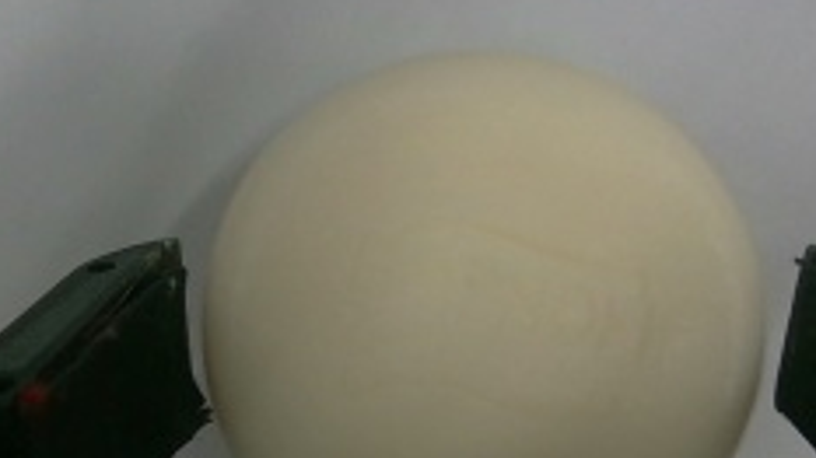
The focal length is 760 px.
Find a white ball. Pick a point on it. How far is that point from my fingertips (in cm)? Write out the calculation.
Where the fingertips would meet: at (481, 313), depth ≈ 11.4 cm
White ball: at (485, 309), depth ≈ 8.1 cm
Forward = object depth − fingertip depth = 8.1 − 11.4 = -3.3 cm
Right of the fingertips ≈ -0.2 cm
Down from the fingertips ≈ -0.2 cm
Total distance = √(forward² + right² + down²) = √((-3.3)² + (-0.2)² + (-0.2)²) = 3.3 cm
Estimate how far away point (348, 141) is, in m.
0.077
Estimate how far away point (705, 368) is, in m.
0.073
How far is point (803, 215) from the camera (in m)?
0.119
